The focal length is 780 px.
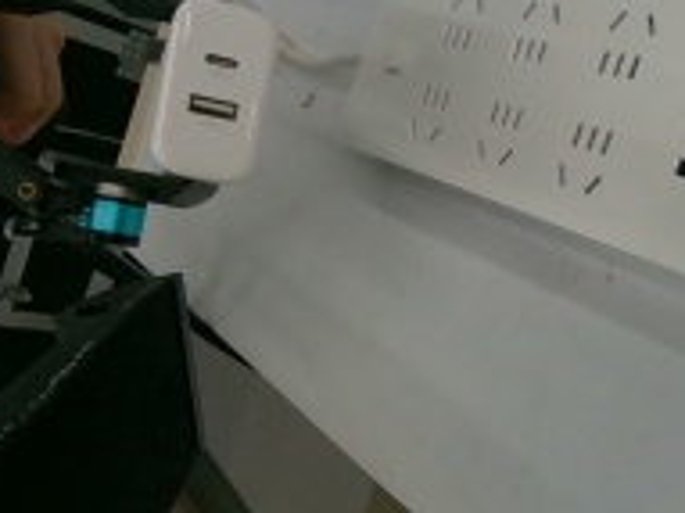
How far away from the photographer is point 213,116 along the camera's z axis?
213 millimetres

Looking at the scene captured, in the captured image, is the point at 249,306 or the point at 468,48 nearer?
the point at 468,48

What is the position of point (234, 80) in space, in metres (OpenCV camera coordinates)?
(-0.027, -0.046, 0.213)

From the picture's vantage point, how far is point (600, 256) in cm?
26.5

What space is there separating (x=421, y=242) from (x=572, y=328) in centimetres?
9.4

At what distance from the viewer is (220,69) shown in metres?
0.21

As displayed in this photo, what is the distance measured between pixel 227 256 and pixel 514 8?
0.26 m

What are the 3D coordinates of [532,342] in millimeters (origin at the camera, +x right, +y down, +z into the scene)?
(71, 32, 284)

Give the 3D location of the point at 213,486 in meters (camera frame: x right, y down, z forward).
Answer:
(-0.283, 0.521, 1.836)

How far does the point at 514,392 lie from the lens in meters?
0.29

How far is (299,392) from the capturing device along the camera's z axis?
1.310ft

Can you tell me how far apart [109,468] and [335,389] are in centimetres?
29.6

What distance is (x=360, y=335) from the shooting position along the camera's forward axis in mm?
369

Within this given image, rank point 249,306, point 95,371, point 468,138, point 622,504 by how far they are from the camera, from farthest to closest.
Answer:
point 249,306 > point 468,138 > point 622,504 > point 95,371

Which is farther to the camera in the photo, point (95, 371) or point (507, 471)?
point (507, 471)

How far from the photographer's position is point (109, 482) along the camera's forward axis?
0.274ft

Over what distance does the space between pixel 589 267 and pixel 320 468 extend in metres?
1.32

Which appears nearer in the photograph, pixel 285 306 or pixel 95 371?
pixel 95 371

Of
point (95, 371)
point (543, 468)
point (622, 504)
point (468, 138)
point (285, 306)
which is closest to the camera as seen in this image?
point (95, 371)

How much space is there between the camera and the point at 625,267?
0.26 meters

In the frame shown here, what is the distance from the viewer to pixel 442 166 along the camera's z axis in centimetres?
30.0

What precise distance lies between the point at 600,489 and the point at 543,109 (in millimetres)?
131

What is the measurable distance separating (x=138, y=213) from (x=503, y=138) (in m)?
0.13
